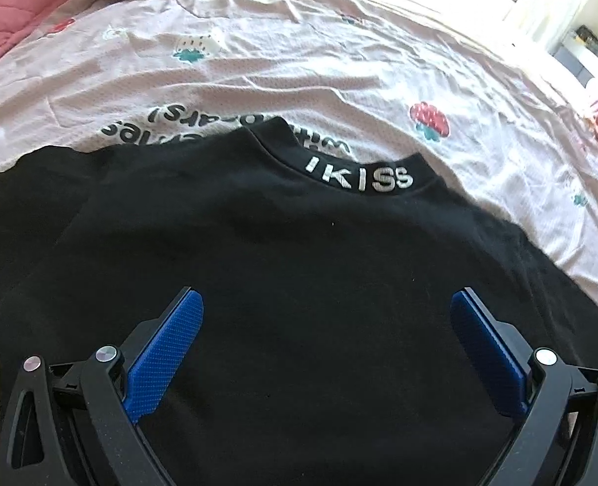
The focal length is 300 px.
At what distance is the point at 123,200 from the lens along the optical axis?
174 millimetres

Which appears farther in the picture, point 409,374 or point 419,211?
point 419,211

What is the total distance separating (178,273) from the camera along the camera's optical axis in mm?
165

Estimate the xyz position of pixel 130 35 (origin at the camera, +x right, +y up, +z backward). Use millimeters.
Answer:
(-217, 244, -265)

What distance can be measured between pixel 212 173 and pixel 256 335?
110 mm

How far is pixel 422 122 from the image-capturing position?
0.311m

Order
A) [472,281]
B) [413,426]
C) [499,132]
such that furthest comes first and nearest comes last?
1. [499,132]
2. [472,281]
3. [413,426]

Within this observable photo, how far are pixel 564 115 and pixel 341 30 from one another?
57.4 cm

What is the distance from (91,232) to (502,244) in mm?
316

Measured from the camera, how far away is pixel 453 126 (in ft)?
1.065

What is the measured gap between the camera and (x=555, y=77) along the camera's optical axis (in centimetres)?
75.5

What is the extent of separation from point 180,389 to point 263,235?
0.343 feet

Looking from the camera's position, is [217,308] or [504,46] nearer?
[217,308]

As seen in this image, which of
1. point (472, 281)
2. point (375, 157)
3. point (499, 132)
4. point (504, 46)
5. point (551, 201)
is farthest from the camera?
point (504, 46)

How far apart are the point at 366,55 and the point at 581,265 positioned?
407mm

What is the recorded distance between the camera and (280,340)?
162mm

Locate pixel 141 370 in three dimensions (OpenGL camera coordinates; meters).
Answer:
(-0.044, -0.037, -0.072)

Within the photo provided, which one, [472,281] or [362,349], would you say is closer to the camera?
[362,349]

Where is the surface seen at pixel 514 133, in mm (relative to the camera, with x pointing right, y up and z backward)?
(332, 161, -358)

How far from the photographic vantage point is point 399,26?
17.45 inches

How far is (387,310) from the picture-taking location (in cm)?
18.3

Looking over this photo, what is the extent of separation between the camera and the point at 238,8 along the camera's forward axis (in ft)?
1.151

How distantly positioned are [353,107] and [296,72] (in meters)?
0.072
